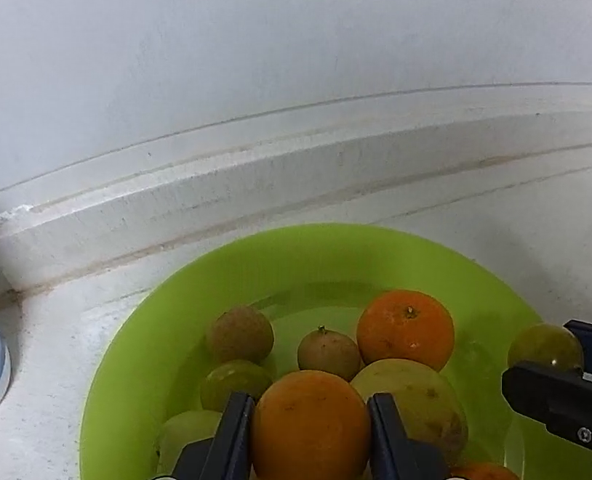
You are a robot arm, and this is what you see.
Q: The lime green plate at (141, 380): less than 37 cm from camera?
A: Yes.
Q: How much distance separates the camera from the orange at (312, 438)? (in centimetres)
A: 9.3
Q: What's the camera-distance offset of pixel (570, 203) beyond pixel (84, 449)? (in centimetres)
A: 15.0
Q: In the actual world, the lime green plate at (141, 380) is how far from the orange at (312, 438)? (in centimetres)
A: 11.1
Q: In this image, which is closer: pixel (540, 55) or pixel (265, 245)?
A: pixel (265, 245)
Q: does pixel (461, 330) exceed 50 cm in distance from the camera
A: No.
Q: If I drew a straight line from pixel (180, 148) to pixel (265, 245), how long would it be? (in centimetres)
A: 7.2
